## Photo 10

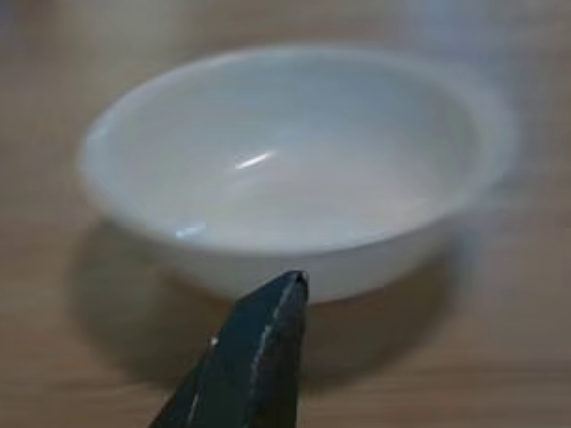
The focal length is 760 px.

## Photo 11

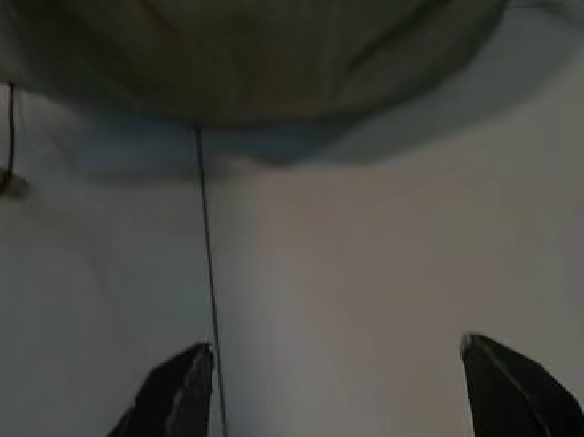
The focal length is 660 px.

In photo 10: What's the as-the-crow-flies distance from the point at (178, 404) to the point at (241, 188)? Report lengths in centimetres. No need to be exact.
23 cm

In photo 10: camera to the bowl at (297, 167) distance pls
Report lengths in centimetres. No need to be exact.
32 cm

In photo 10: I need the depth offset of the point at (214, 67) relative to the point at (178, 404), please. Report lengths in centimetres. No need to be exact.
24 cm

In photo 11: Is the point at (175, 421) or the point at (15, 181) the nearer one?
the point at (175, 421)

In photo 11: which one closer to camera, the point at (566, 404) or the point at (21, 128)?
the point at (566, 404)

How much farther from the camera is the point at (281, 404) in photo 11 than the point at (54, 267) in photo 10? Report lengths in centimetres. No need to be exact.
38 cm

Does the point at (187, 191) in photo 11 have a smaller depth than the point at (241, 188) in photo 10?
no

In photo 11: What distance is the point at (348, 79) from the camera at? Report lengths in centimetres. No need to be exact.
68 cm

